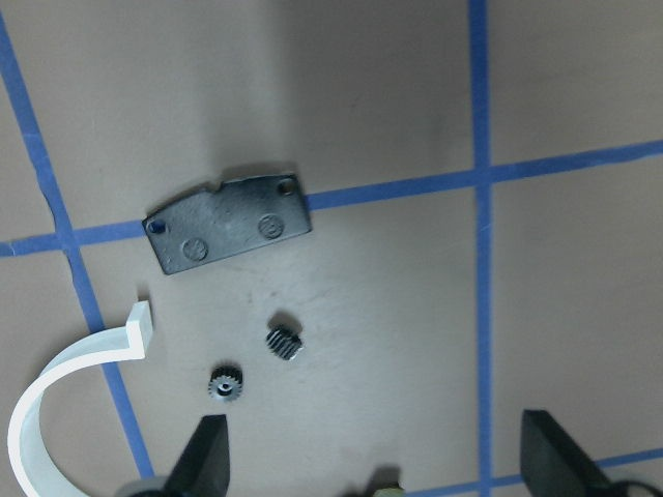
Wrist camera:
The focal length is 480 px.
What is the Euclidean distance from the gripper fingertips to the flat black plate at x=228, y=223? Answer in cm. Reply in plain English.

The flat black plate is located 15.2 cm from the end effector's fingertips.

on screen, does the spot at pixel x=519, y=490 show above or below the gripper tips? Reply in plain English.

The spot at pixel x=519, y=490 appears below the gripper tips in the picture.

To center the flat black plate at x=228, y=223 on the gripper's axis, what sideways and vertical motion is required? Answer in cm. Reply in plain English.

The sideways and vertical offset from the gripper's axis to the flat black plate at x=228, y=223 is 7.3 cm left and 6.1 cm up.

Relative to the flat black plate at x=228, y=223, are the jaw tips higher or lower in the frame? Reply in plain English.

The jaw tips are lower in the frame.

